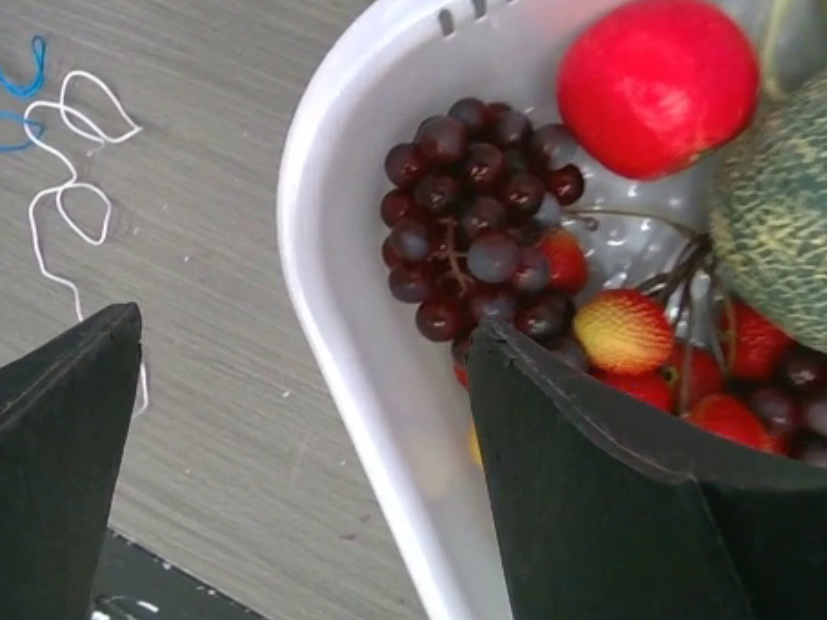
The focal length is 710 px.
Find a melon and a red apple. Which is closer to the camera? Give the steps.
Melon: at (820, 215), depth: about 24.1 cm
Red apple: at (647, 79), depth: about 28.2 cm
Compare the depths: 24.1 < 28.2
Closer: melon
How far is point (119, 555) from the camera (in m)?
0.429
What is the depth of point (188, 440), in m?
0.414
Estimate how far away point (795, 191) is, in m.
0.248
